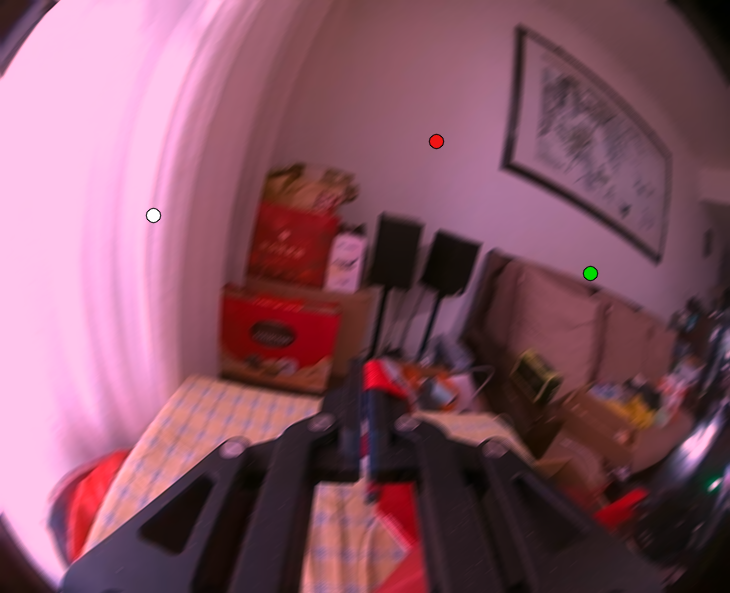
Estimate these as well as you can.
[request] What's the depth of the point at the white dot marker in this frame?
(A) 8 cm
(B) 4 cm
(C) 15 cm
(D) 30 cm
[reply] D
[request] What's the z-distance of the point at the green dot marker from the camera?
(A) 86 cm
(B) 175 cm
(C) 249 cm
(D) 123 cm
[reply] D
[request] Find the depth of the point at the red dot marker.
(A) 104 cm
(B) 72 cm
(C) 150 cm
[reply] A
